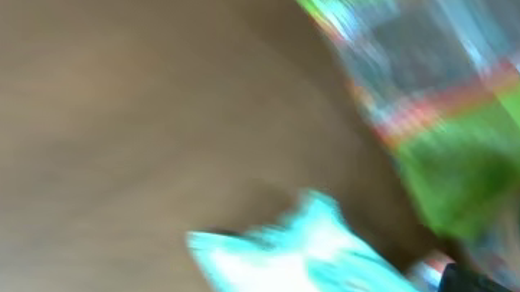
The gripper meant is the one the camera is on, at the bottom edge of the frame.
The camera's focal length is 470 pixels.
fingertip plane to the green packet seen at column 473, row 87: 193 mm.
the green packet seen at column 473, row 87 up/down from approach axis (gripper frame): Down 32 mm.
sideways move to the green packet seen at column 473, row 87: Right 158 mm.
